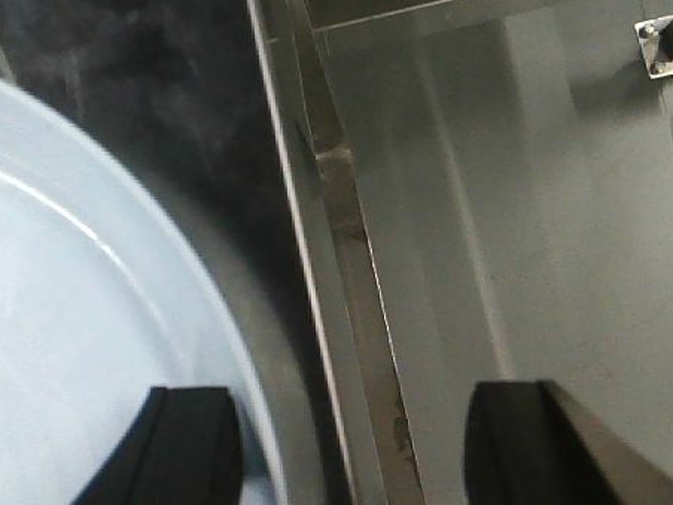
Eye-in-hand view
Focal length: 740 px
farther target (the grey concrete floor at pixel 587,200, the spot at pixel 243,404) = the grey concrete floor at pixel 587,200
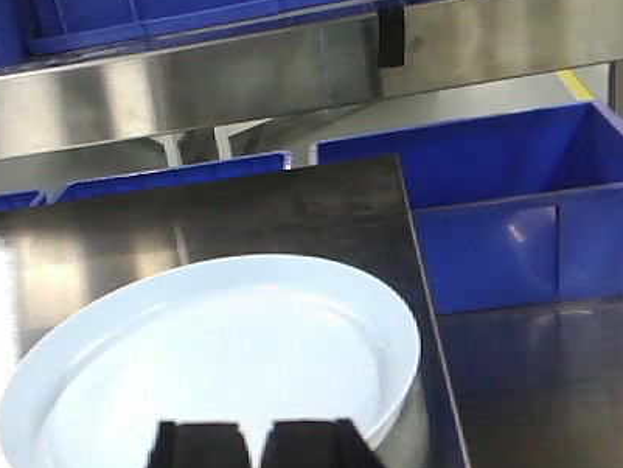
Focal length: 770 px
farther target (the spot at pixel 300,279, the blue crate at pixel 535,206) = the blue crate at pixel 535,206
